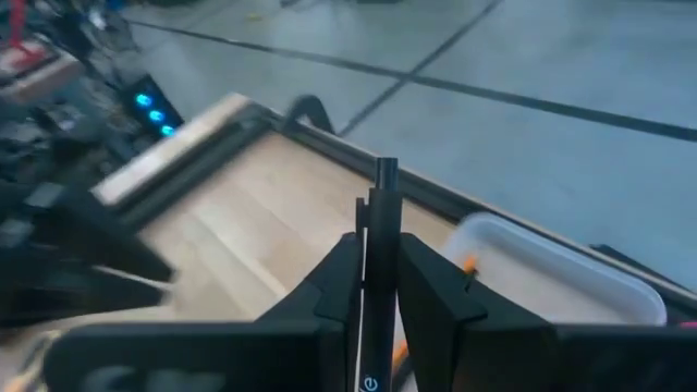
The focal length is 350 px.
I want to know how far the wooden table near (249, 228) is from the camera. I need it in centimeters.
40.0 centimeters.

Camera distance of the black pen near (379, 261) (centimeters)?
10.2 centimeters.

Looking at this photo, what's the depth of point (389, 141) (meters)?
1.841 meters.

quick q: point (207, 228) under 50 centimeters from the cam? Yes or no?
Yes.

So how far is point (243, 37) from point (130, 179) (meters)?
3.417 meters.

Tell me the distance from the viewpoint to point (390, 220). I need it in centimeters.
10.4 centimeters.

